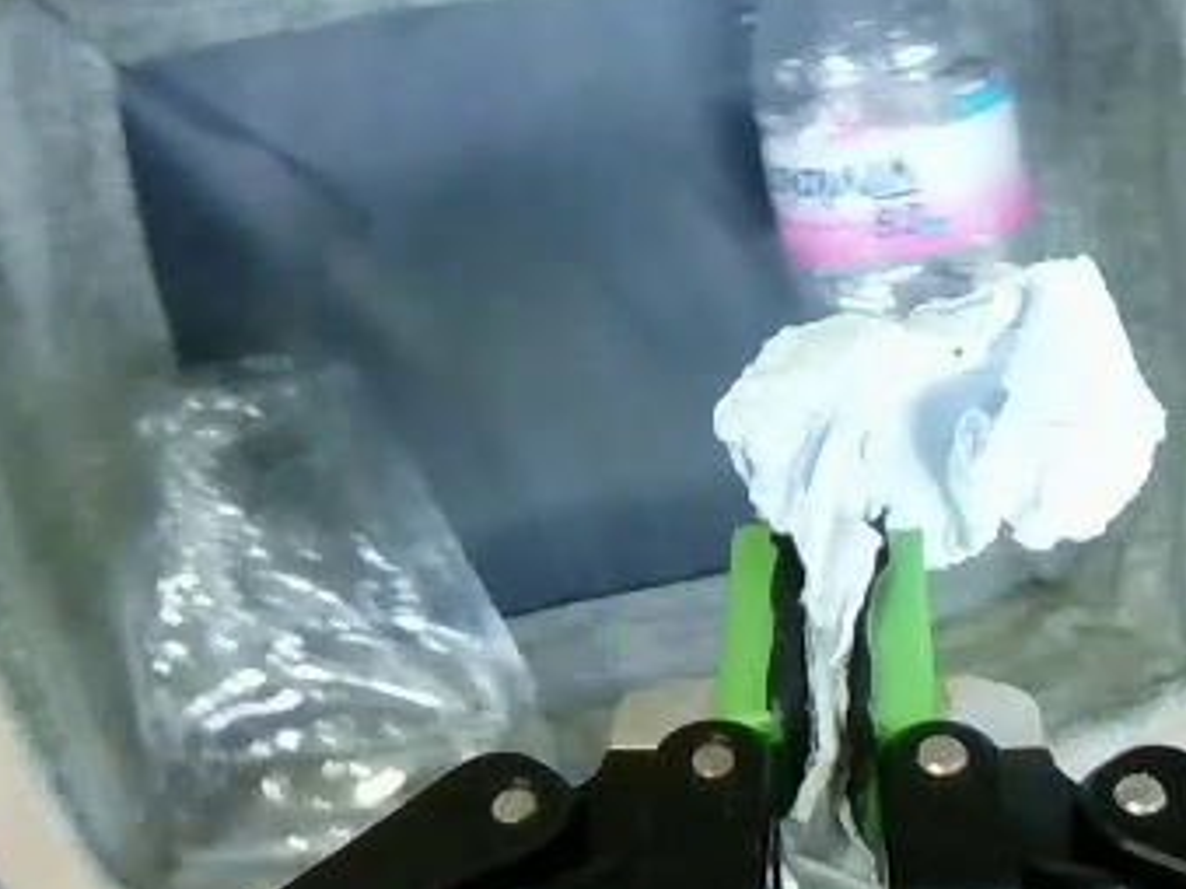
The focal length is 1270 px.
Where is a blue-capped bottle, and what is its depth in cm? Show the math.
Position in the image: (886, 113)
Edges: (757, 93), (976, 49)
Size in the image = sqrt((976 - 757)**2 + (93 - 49)**2) = 223 px
Real size ~ 5.0 cm
Depth = focal length * real size / size in the image = 1270 * 5.0 / 223 = 28.5 cm
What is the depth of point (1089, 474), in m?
0.14
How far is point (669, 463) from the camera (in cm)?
32.5
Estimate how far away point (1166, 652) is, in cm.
30.8
